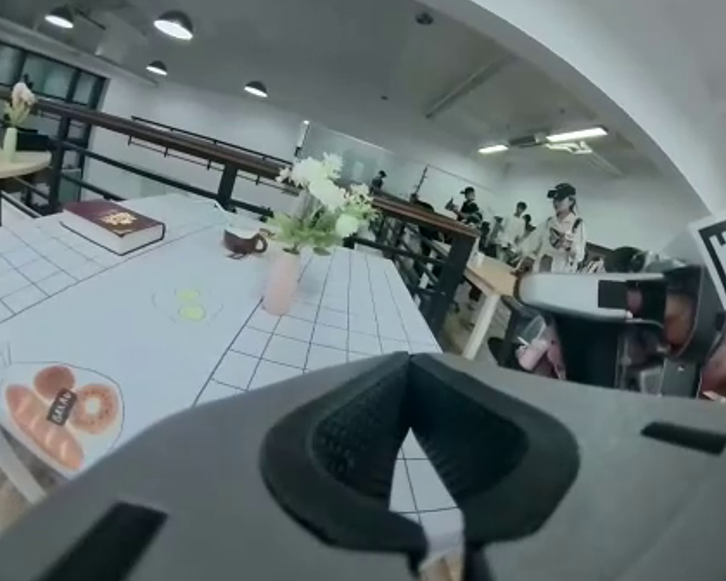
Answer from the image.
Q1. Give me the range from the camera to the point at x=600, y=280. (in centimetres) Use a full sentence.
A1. The point at x=600, y=280 lies at roughly 13.0cm from the camera.

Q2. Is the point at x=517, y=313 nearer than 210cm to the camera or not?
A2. yes

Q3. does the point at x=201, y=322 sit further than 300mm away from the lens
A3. yes

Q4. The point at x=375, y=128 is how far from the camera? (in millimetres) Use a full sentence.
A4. Seen from the camera, the point at x=375, y=128 lies at a depth of 4317mm.

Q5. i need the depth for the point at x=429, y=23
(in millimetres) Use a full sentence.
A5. The estimated depth of the point at x=429, y=23 from the camera is 1672mm.

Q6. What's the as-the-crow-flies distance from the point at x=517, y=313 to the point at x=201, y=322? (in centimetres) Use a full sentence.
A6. The point at x=517, y=313 and the point at x=201, y=322 sit about 127.4cm from each other.

